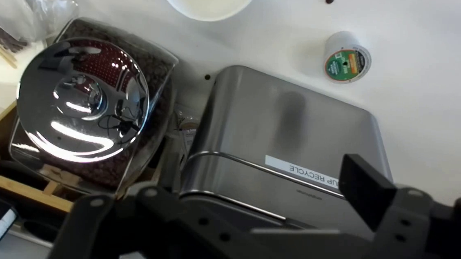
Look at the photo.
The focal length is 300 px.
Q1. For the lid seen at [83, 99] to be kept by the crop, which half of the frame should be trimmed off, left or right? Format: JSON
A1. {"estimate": "right"}

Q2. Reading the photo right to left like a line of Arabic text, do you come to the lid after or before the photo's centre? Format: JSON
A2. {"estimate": "after"}

